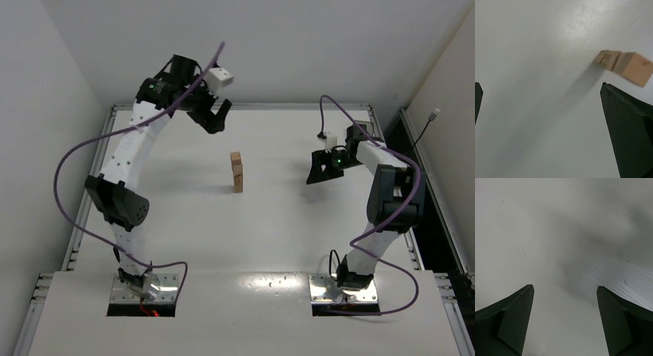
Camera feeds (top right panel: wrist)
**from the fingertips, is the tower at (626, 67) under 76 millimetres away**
No

